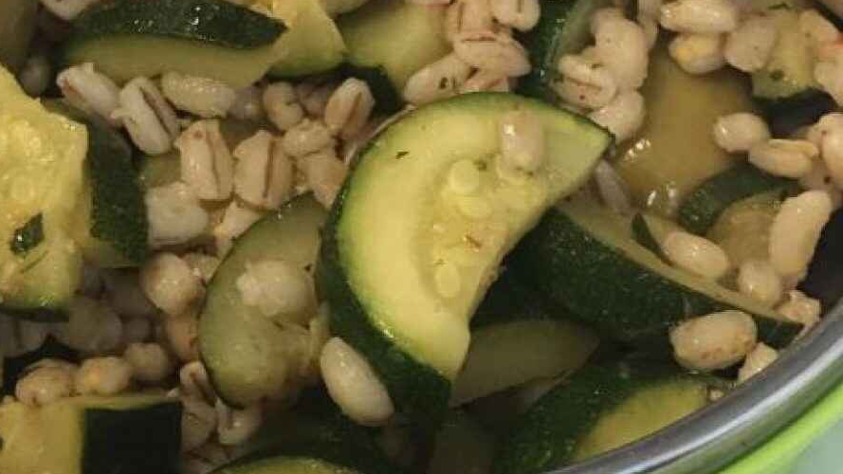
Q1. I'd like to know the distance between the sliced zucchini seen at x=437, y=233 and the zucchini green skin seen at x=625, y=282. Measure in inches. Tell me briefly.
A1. Around 0.8 inches, point to point.

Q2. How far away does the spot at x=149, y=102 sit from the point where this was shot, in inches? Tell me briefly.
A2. About 10.1 inches from the camera.

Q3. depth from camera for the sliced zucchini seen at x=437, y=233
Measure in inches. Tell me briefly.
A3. About 9.2 inches.

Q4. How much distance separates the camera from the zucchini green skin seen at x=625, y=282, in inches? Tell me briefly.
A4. 9.2 inches or so.

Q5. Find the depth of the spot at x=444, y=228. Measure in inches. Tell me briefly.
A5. Close to 9.2 inches.

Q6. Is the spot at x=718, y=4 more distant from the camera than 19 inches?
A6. no

